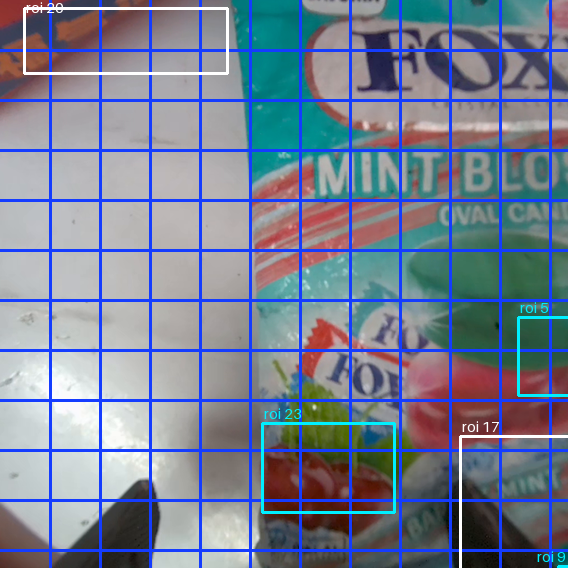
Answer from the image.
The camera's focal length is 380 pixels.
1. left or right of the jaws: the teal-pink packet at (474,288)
Right
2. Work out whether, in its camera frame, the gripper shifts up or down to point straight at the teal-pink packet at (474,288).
Up
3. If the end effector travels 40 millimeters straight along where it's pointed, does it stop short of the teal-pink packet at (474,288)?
No
